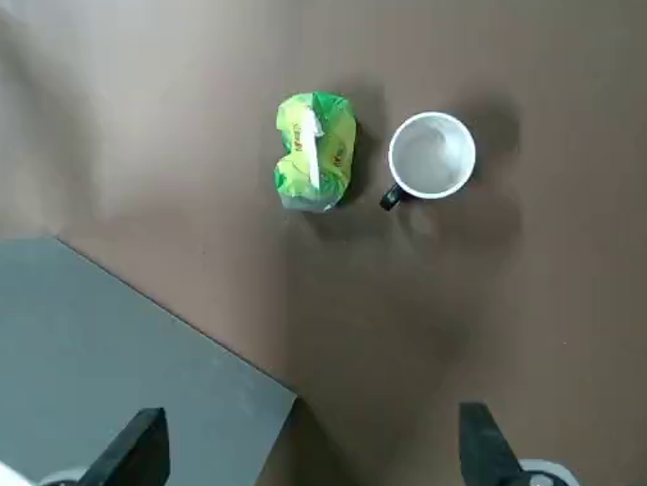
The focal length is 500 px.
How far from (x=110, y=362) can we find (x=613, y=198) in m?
0.591

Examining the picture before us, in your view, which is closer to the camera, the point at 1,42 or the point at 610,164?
the point at 610,164

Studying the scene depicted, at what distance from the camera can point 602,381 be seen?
60.3 cm

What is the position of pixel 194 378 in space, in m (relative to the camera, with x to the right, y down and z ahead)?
(-0.136, 0.144, 0.533)

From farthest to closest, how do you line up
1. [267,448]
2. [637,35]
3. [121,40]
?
[121,40] → [637,35] → [267,448]

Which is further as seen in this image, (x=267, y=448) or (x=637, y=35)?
(x=637, y=35)

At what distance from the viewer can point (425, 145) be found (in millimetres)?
616

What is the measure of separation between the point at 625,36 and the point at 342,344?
0.516 meters

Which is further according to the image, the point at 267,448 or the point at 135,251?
the point at 135,251

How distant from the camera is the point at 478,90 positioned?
60.5 centimetres

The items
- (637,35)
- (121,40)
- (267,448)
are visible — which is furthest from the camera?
(121,40)

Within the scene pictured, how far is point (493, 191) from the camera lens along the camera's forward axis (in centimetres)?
60.9

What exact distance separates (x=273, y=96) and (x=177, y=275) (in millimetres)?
266

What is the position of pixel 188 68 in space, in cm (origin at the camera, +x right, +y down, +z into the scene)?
(-17.5, -22.8, 65.1)

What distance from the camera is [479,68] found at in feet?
1.978

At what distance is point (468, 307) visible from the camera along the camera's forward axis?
619 millimetres

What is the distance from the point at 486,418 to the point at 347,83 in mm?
558

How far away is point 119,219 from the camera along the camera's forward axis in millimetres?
674

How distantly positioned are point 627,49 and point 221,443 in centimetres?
63.3

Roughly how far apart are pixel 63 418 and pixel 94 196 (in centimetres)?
37.8

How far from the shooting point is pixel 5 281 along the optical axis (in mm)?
501

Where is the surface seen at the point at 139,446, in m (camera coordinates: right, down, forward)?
(-0.045, 0.050, 0.123)

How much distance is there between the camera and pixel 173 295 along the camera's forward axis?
26.31 inches
